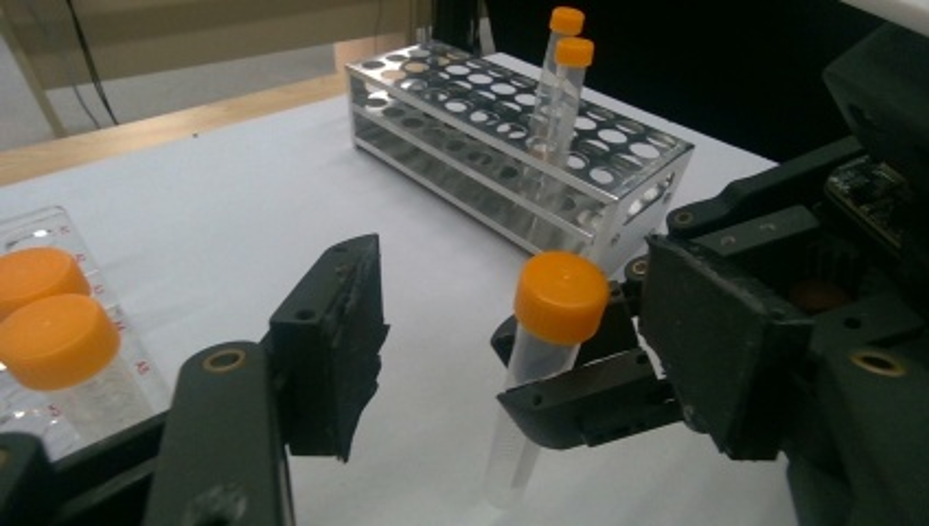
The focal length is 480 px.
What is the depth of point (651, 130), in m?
0.315
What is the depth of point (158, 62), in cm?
132.2
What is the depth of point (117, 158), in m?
0.375
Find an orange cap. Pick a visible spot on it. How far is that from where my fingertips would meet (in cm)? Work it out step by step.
Where the fingertips would meet: at (506, 271), depth ≈ 11.2 cm
Orange cap: at (60, 334), depth ≈ 10.6 cm
Ahead = object depth − fingertip depth = 10.6 − 11.2 = -0.6 cm
Right of the fingertips ≈ -10.0 cm
Down from the fingertips ≈ 1.4 cm
Distance = √(ahead² + right² + down²) = √((-0.6)² + (-10.0)² + 1.4²) = 10.1 cm
